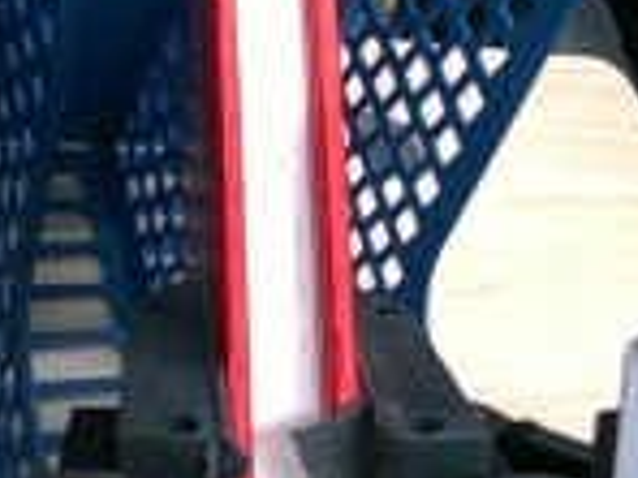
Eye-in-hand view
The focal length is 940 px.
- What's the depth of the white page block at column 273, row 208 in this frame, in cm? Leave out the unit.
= 9.3
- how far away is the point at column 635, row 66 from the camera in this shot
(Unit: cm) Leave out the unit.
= 163.0
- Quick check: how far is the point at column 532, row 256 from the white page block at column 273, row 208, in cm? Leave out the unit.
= 50.2
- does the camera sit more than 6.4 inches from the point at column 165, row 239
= yes
